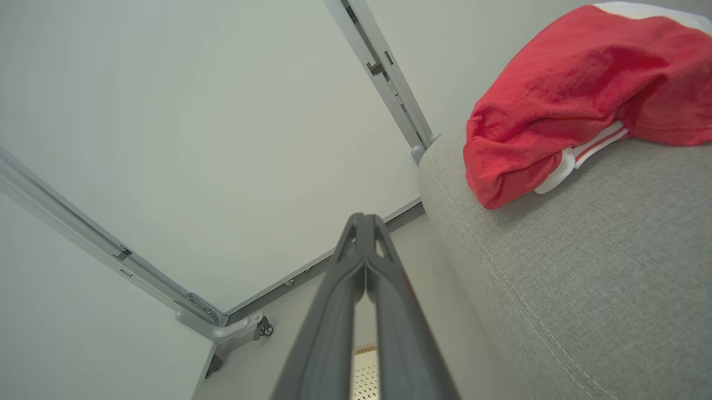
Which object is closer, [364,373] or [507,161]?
[507,161]

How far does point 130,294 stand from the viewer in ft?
2.54

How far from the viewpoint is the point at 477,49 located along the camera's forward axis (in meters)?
0.69

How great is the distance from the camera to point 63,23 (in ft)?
1.95

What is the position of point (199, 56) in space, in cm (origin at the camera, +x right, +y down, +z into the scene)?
(-38.1, -34.8, 65.7)

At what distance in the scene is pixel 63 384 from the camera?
55.7cm

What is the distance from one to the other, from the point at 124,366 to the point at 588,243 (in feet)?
3.25

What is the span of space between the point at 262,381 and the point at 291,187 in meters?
0.57

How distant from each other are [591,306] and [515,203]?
0.12 meters

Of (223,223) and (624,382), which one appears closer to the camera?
(624,382)

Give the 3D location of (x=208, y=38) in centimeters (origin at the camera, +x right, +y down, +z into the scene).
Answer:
(-35.1, -38.5, 64.2)

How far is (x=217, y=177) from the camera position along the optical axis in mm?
799

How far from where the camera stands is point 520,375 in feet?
0.75

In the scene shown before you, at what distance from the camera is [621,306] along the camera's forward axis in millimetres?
170

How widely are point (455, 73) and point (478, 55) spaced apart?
0.07 meters

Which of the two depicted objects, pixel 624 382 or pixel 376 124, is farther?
pixel 376 124

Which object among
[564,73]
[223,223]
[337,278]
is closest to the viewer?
[337,278]

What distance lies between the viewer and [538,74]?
0.737 feet

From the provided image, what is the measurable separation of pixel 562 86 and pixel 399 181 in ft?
2.08

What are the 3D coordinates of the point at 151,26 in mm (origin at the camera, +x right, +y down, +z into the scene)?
(-480, -406, 618)

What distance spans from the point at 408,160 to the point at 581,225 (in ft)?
2.02

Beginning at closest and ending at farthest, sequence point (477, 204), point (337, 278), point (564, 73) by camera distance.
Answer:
point (337, 278), point (564, 73), point (477, 204)

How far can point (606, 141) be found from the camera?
240mm
